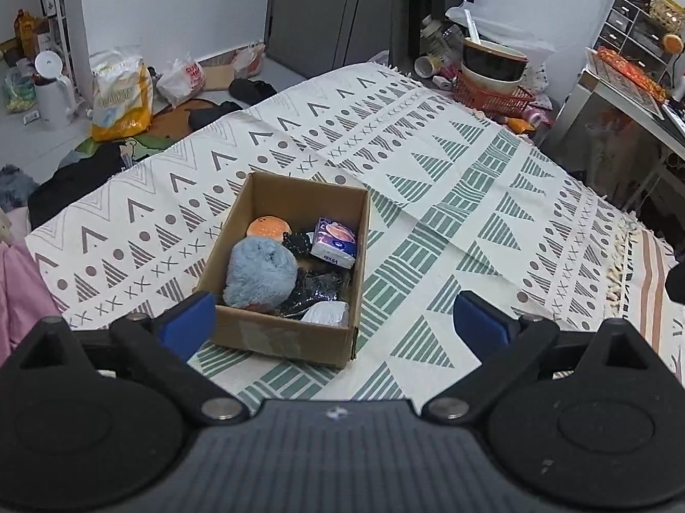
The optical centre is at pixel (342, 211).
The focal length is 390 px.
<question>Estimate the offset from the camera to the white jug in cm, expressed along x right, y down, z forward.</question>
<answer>(-102.5, -41.2, 109.9)</answer>
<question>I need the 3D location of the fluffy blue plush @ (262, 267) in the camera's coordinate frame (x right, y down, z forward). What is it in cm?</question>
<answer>(-7.3, 6.6, 38.5)</answer>
